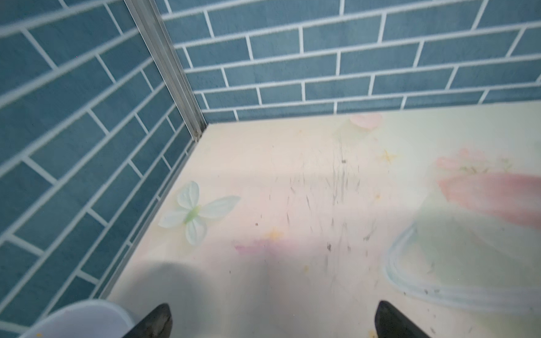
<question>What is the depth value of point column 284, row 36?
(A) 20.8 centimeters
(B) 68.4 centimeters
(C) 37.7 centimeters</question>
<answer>(C)</answer>
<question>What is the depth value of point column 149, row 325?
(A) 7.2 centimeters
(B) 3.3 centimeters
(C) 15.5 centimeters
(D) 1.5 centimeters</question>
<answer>(A)</answer>
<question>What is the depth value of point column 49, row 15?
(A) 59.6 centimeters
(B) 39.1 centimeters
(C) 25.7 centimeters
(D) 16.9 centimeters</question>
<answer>(C)</answer>
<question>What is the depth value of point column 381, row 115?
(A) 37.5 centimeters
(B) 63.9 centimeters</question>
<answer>(A)</answer>
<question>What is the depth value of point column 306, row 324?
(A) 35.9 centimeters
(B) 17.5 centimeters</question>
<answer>(B)</answer>
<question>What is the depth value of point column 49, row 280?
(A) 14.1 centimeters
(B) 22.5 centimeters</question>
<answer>(B)</answer>
